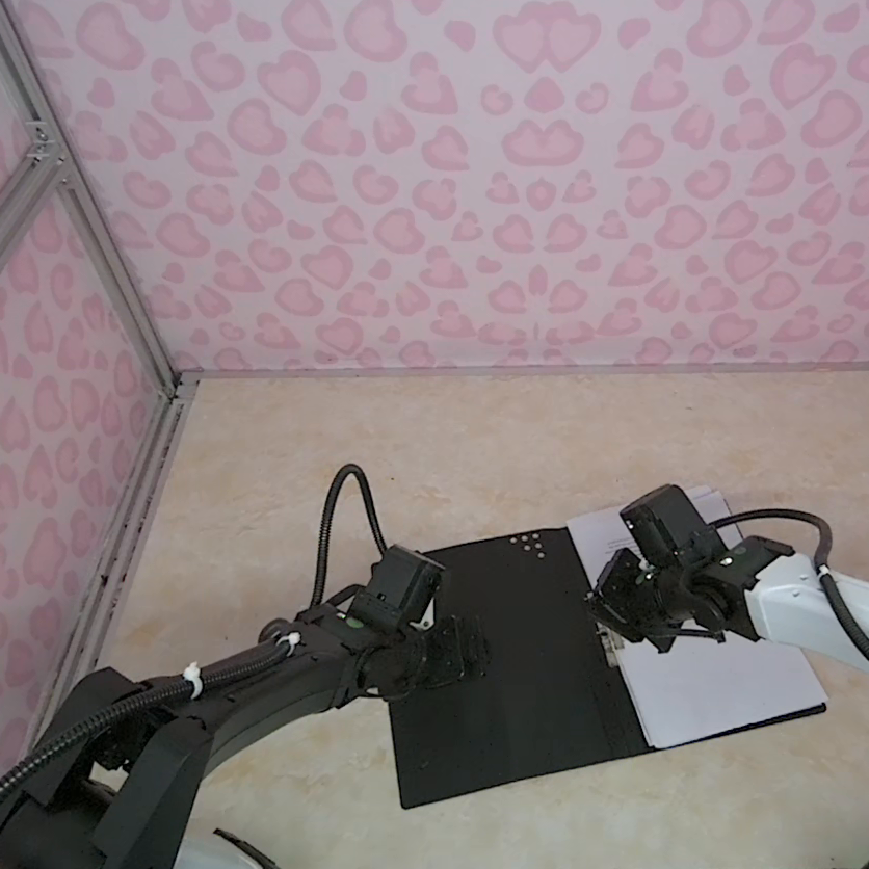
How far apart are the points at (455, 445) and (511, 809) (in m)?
0.502
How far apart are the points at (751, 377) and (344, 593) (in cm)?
78.3
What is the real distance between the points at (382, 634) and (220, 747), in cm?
19.0
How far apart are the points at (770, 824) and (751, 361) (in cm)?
70.6
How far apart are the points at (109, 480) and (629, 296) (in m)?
0.808
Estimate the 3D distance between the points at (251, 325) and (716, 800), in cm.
91.2
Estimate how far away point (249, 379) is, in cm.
124.2
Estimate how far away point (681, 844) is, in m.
0.807
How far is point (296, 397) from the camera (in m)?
1.219
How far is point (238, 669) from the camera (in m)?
0.543
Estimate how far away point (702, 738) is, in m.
0.864
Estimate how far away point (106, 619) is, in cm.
99.2
